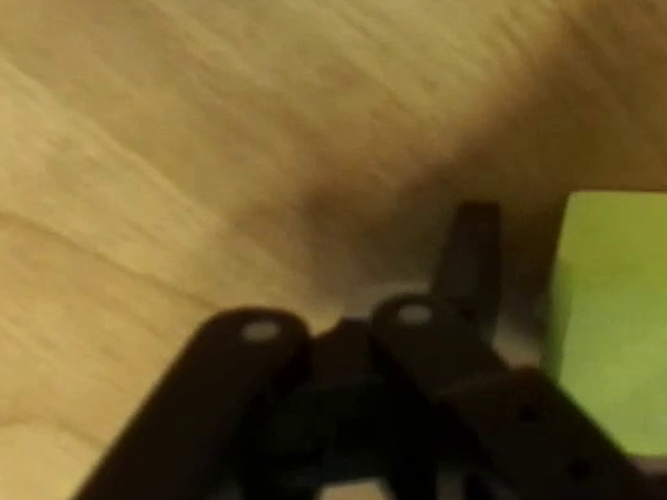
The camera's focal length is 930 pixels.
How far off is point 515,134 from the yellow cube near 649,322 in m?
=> 0.038
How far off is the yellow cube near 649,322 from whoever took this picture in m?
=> 0.139
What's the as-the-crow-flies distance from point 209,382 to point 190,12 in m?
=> 0.067
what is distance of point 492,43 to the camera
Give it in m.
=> 0.146
